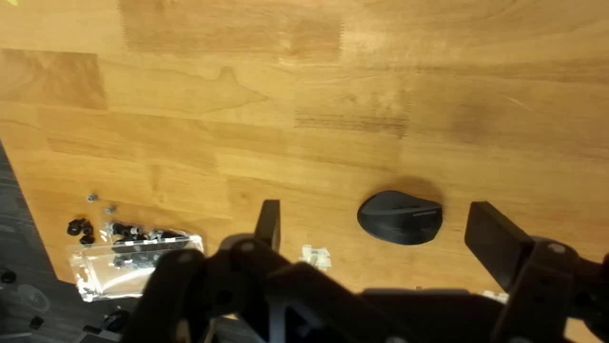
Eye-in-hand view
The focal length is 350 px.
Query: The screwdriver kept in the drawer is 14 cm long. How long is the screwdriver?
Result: 14 cm
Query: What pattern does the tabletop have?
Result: wood grain planks
Query: Camera distance of the spot at pixel 157,151 in inches?
Result: 20 in
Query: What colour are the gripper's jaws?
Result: black
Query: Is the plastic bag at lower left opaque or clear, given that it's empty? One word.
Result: Non-empty
